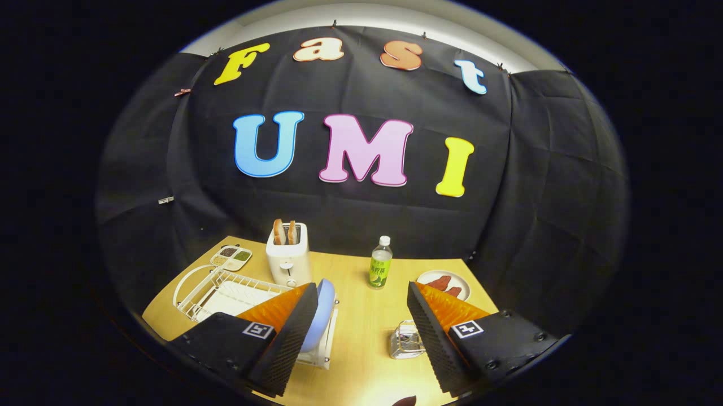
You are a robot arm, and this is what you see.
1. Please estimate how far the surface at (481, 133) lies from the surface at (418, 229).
61.0 centimetres
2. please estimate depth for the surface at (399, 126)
63.5 centimetres
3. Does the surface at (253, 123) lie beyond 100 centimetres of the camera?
No
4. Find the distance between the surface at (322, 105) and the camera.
57.5 centimetres
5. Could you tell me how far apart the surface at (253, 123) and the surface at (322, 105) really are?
29.4 centimetres
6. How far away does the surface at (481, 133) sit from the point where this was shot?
67.0 centimetres
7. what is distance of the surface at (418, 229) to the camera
81.3 centimetres
